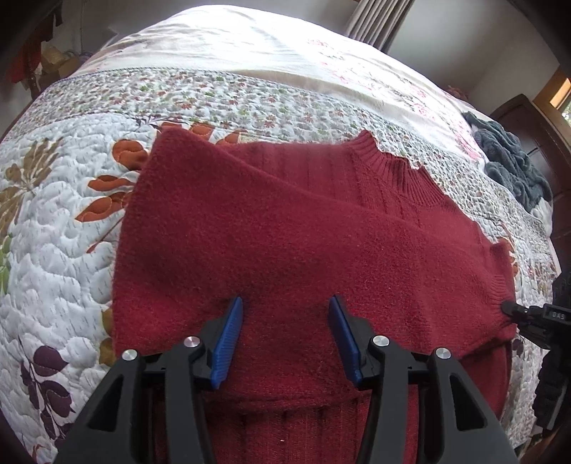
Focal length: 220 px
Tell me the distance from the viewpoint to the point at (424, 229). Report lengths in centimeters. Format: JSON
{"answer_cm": 20.2}
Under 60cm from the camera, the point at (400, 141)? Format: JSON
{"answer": true}
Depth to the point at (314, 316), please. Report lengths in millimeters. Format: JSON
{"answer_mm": 117}
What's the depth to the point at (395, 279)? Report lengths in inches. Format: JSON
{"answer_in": 5.6}
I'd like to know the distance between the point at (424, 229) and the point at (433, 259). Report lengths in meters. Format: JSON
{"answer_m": 0.046}
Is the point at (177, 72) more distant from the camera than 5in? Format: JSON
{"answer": true}
